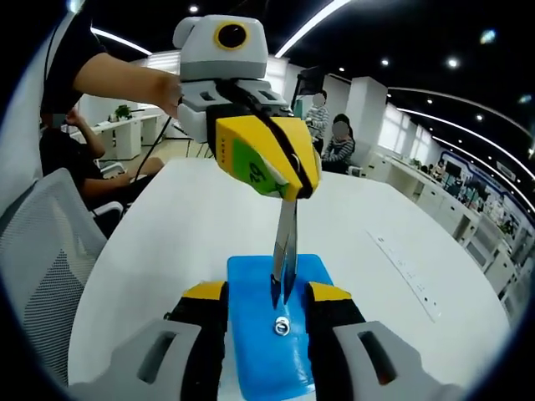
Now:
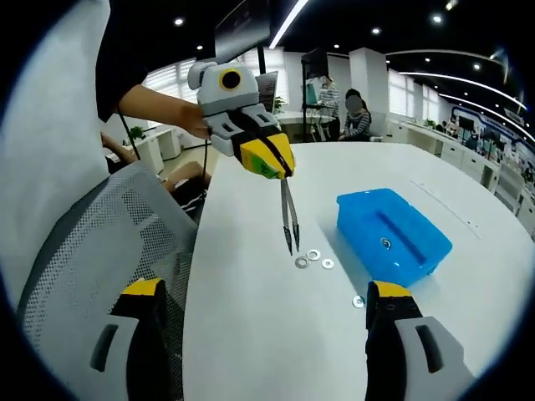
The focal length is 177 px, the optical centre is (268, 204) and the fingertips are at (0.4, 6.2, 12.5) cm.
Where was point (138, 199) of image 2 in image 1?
[44, 217]
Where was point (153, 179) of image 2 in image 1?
[70, 189]
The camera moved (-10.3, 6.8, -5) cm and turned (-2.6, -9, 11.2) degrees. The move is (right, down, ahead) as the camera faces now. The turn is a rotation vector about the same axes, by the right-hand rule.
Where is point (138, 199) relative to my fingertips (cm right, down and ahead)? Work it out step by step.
Match in image 1: (44, 217)
Lens distortion: too large to triangulate
Estimated depth: about 20.7 cm
Right of the camera: about -18.8 cm
Down from the camera: about -0.7 cm
From the fingertips = (right, down, depth) - fingertips = (-18.8, -0.7, 20.7) - (0.4, 6.2, 12.5) = (-19.2, -6.9, 8.2) cm
Is that point where the fingertips would close? no
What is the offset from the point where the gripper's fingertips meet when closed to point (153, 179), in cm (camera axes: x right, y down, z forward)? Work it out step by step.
Match in image 1: (70, 189)
Lens distortion: too large to triangulate
Estimated depth: about 23.9 cm
Right of the camera: about -18.4 cm
Down from the camera: about -4.0 cm
From the fingertips = (right, down, depth) - fingertips = (-18.4, -4.0, 23.9) - (0.4, 6.2, 12.5) = (-18.8, -10.2, 11.4) cm
Is that point where the fingertips would close? no
